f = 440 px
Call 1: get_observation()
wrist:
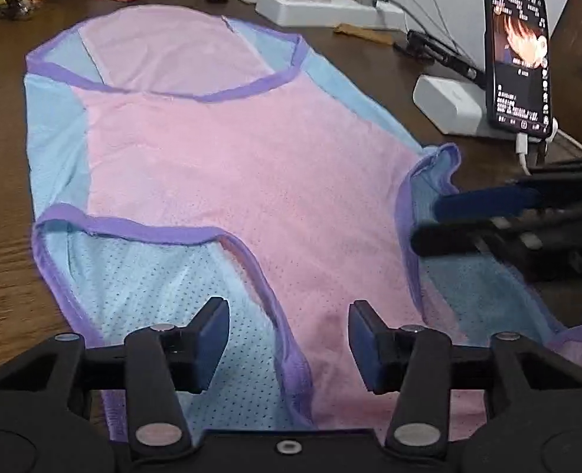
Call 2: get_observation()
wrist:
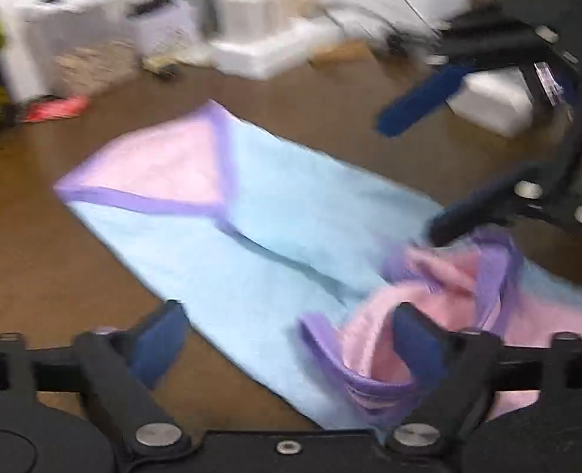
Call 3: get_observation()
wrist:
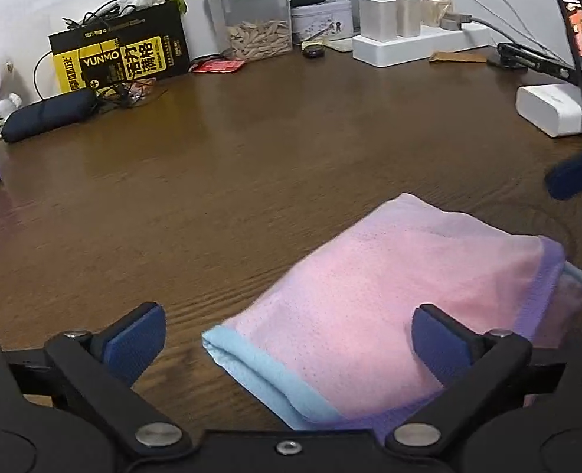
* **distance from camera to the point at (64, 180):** 380mm
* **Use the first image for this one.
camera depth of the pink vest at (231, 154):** 268mm
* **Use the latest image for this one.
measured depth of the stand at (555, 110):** 330mm
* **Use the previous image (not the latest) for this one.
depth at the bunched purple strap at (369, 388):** 152mm
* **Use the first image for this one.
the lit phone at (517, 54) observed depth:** 337mm
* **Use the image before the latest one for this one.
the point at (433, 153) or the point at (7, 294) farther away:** the point at (433, 153)
